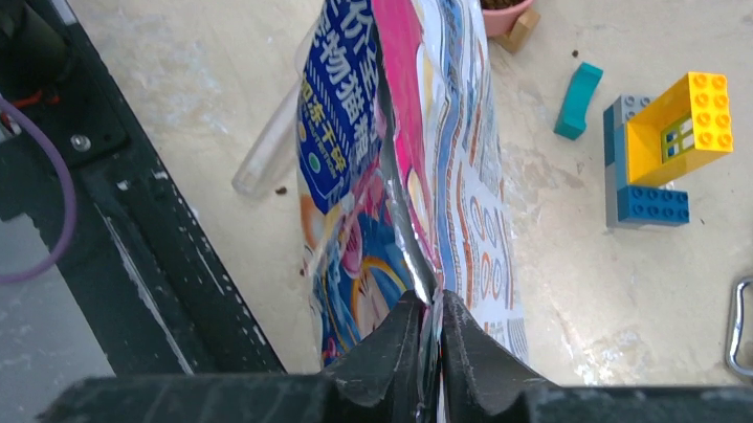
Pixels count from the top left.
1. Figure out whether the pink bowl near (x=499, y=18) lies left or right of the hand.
Right.
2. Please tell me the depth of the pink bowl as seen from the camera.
0.435 metres.
